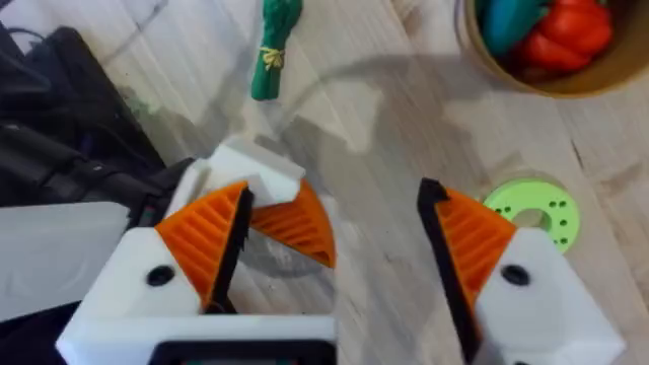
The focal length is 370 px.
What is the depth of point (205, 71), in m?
0.38
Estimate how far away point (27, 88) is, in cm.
28.6
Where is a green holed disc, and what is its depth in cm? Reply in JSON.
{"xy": [528, 194], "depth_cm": 34.8}
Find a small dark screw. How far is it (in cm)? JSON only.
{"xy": [514, 273], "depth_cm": 12.0}
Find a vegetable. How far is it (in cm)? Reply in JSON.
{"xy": [571, 34], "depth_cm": 26.9}
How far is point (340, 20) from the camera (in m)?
0.35
